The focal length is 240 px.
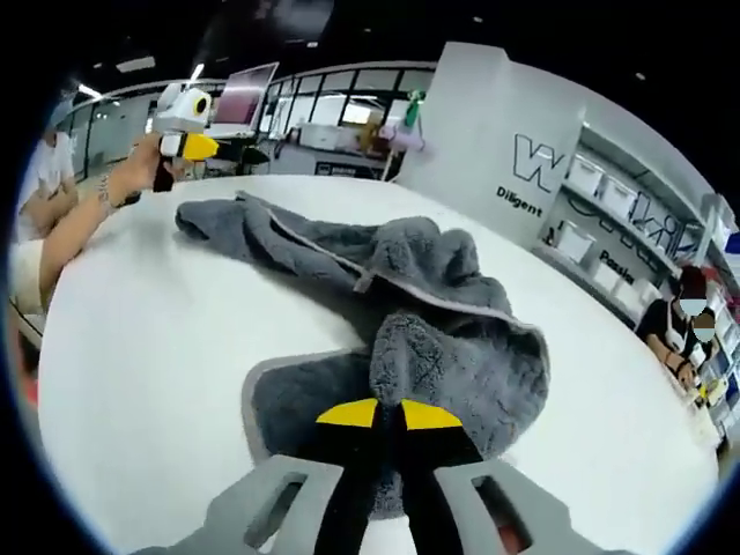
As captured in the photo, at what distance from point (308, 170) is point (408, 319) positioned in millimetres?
2342

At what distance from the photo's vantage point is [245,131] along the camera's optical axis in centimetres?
52.8

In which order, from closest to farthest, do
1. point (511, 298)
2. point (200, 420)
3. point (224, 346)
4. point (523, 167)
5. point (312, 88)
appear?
point (200, 420), point (224, 346), point (511, 298), point (523, 167), point (312, 88)

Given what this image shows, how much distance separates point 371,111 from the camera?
343.7 cm

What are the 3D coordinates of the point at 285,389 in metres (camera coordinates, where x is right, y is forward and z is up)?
(-0.060, 0.132, -0.060)

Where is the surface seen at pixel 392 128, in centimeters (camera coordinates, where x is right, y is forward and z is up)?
(7.6, 191.5, 148.7)

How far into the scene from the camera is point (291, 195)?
50.4 centimetres

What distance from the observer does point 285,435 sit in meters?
0.107

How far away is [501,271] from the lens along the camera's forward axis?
19.54 inches

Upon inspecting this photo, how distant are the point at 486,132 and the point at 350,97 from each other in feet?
9.908

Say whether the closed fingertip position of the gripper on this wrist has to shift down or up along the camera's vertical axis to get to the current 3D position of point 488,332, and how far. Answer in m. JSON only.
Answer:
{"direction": "up", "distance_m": 0.024}

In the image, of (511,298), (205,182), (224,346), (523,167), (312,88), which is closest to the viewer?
(224,346)

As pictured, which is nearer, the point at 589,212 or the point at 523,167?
the point at 589,212

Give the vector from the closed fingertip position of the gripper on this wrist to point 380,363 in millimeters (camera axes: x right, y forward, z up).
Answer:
(-13, 4, 15)

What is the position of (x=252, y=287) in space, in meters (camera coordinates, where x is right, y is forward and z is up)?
(-0.131, 0.220, 0.003)

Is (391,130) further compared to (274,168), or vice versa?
(274,168)

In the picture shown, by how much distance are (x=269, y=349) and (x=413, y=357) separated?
108 millimetres

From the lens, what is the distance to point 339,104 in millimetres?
3782

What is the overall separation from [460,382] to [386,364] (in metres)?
0.047

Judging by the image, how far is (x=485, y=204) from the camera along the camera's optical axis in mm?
2389

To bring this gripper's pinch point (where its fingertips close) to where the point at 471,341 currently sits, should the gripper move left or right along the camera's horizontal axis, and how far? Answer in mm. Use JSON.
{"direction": "right", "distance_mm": 48}

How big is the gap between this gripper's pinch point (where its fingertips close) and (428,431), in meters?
0.047

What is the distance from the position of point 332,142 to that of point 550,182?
7.314 feet

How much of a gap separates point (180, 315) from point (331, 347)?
13.9 centimetres

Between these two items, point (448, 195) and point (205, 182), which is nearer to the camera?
point (205, 182)

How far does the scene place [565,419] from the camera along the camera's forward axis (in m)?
0.182

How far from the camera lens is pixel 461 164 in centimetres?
235.0
